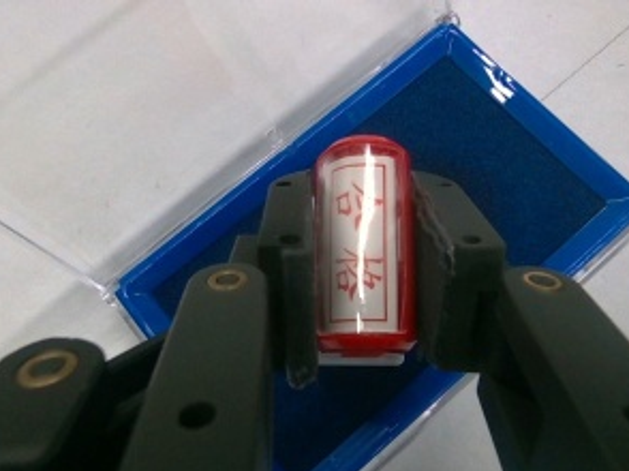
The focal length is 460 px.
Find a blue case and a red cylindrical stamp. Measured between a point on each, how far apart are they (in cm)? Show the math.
Blue case: at (441, 101), depth ≈ 14.2 cm
Red cylindrical stamp: at (362, 176), depth ≈ 10.3 cm
Offset across the image ≈ 4.0 cm
Depth offset = 14.2 - 10.3 = 3.9 cm
Total distance = √(offset across the image² + depth offset²) = √(4.0² + 3.9²) = 5.6 cm
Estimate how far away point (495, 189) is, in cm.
13.4
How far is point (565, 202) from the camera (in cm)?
13.1
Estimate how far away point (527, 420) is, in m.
0.07
